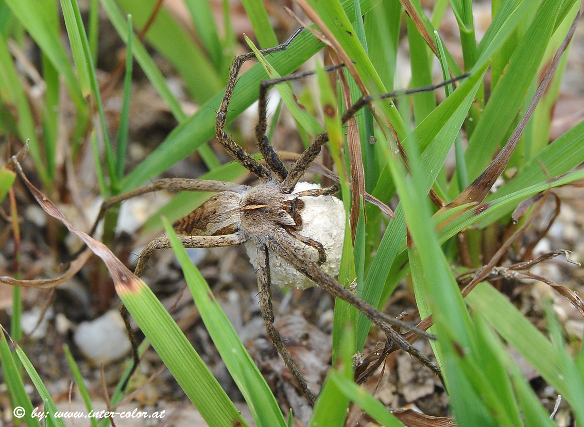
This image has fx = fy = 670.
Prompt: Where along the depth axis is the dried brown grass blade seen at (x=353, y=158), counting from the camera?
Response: About 2 in

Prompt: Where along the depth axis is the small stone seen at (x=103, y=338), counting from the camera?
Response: About 3 in

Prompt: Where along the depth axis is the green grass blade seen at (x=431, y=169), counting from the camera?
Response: About 2 in

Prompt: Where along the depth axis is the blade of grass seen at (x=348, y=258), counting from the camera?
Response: About 2 in

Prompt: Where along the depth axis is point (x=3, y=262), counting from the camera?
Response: About 3 in

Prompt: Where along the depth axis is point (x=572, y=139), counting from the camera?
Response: About 2 in

